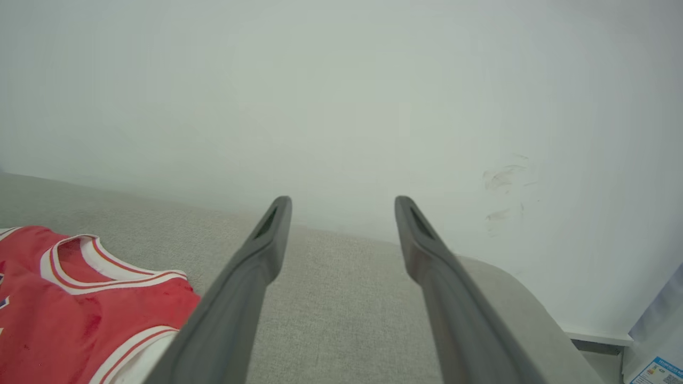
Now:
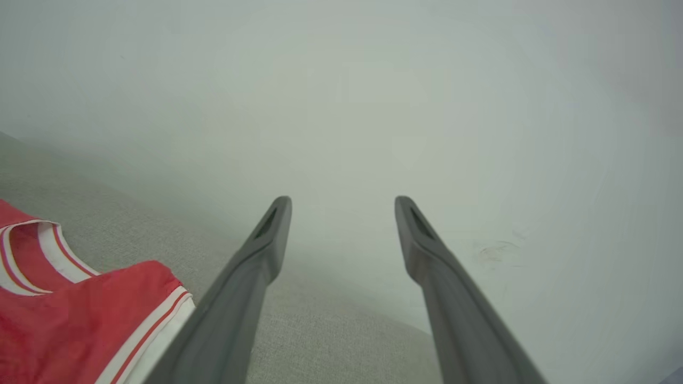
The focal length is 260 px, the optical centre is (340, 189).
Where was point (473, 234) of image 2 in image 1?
[475, 168]
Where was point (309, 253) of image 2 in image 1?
[340, 225]
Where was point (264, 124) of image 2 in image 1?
[274, 123]
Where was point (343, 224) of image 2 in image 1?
[363, 191]
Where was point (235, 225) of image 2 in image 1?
hidden
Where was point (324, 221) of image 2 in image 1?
[345, 193]
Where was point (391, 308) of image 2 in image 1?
hidden
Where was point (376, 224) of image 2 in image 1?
[391, 183]
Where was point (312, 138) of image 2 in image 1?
[318, 124]
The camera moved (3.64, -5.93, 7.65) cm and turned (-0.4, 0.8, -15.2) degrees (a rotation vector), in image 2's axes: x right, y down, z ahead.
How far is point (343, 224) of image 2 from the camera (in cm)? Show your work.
Match in image 1: (363, 191)
Lens distortion: small
Without the rotation = (363, 191) rotated by (0.4, -0.8, 15.2) degrees = (358, 195)
Shift in y = 195 - 224 = -29 px
Pixels from centre = 195 - 189 = 6 px
Depth = (focal length * move down - pixels from centre * move ahead) / shift = (260 * (-5.93) - 6 * 7.65) / (-29) = (-1541.8 - 45.9) / (-29) = -1587.7 / (-29) = 54.7 cm
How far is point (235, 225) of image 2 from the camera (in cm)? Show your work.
Match in image 1: hidden, so can't triangulate
Depth by eye ≈ 58.7 cm
